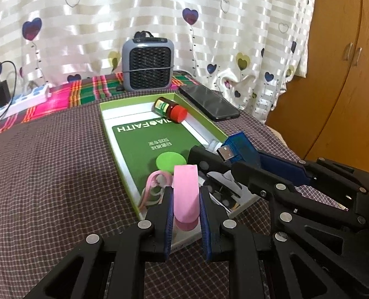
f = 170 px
The nearer to the camera, of the green disc at (171, 161) and the grey fan at (147, 66), is the green disc.
Measured from the camera, the green card at (152, 148) is 23.6cm away.
For the open green box at (119, 150) versus the phone at (209, 103), closer to the camera is the open green box.
